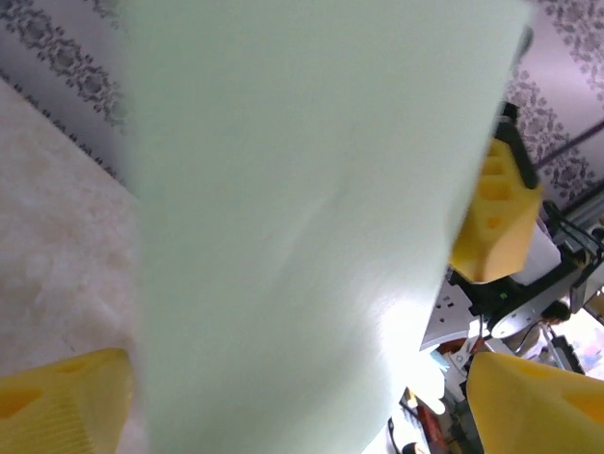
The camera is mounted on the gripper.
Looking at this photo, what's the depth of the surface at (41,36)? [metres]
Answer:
0.642 metres
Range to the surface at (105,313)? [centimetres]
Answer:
45.8 centimetres
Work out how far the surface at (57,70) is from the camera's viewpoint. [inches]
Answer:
26.0 inches
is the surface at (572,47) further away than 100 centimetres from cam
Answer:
no
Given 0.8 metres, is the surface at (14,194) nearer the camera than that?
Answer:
yes
